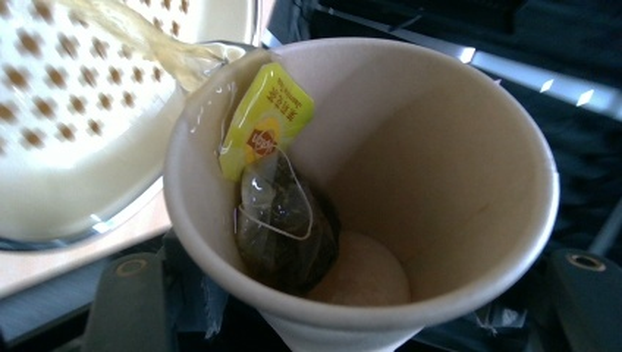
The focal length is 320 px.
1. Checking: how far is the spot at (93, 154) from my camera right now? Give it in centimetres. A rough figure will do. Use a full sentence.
The distance from the camera to the spot at (93, 154) is 13 centimetres.
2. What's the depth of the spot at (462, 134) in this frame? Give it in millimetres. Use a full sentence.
Along the camera's viewing axis, the spot at (462, 134) is 89 millimetres out.
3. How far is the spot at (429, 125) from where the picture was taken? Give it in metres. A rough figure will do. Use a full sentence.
The spot at (429, 125) has a depth from the camera of 0.10 metres.
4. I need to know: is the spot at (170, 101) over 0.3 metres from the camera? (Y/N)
N.
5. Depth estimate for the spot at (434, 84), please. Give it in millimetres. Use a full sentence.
From where the picture was taken, the spot at (434, 84) is about 90 millimetres away.
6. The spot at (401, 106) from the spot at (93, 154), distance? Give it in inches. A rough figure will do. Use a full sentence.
The straight-line distance between the spot at (401, 106) and the spot at (93, 154) is 5 inches.
